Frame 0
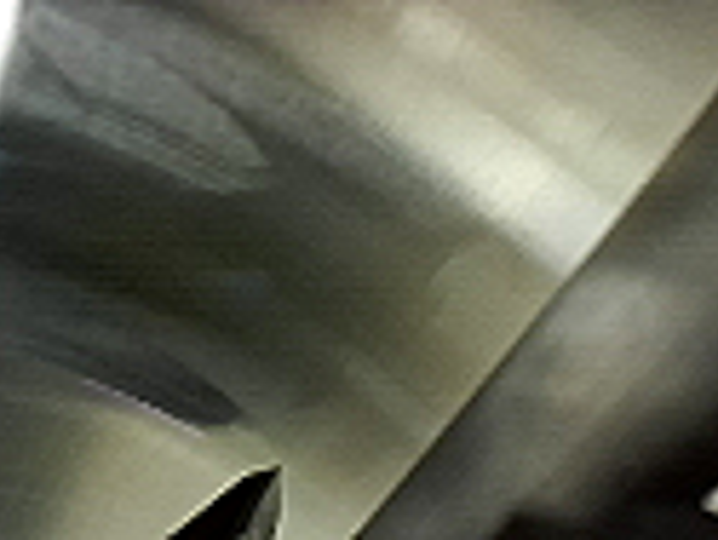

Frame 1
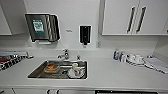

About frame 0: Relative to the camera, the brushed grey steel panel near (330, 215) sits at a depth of 10.2 centimeters.
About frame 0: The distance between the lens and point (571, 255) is 10.2 centimeters.
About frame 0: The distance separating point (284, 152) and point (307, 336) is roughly 4.0 centimeters.
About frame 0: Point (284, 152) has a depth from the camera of 9.7 centimeters.
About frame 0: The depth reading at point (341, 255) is 10.6 centimeters.
